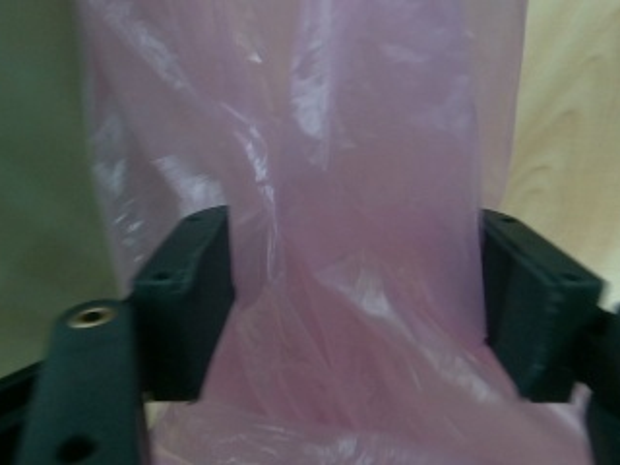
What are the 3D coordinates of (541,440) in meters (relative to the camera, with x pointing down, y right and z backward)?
(0.065, 0.073, -0.131)

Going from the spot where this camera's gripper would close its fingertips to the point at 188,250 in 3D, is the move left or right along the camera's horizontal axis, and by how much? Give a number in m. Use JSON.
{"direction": "left", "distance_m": 0.034}

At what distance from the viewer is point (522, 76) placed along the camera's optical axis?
0.737 ft

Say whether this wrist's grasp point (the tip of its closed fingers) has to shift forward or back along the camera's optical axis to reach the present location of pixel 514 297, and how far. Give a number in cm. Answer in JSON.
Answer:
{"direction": "back", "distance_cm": 3.0}

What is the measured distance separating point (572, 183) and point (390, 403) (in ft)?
0.428

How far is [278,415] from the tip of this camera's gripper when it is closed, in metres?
0.082

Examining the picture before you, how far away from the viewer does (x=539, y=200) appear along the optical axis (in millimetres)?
190

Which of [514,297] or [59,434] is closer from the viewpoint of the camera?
[59,434]

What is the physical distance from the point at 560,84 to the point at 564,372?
192 mm

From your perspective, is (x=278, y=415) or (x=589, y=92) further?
(x=589, y=92)

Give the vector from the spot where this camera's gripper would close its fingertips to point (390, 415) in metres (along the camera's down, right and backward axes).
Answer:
(0.057, 0.018, -0.033)

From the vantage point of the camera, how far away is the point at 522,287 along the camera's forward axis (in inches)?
3.14

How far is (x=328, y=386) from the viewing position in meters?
0.154

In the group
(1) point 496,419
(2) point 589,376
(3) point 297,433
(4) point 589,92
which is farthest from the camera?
(4) point 589,92

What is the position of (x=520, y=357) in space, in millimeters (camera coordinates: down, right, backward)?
(24, 40, -80)

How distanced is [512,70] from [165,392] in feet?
0.750

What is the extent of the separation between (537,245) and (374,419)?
0.094m

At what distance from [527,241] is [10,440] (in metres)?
0.096

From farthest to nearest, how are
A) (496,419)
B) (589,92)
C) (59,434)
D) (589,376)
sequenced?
(589,92), (496,419), (589,376), (59,434)

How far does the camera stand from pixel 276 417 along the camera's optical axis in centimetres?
16.2

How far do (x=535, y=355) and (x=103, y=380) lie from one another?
71mm

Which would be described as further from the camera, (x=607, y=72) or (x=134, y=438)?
(x=607, y=72)

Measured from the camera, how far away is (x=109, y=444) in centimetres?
4.7

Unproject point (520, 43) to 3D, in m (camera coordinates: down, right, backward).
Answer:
(-0.103, 0.115, -0.228)

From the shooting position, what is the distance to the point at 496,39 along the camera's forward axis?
0.754 feet

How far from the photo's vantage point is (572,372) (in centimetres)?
7.5

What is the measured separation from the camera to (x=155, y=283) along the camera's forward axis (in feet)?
0.235
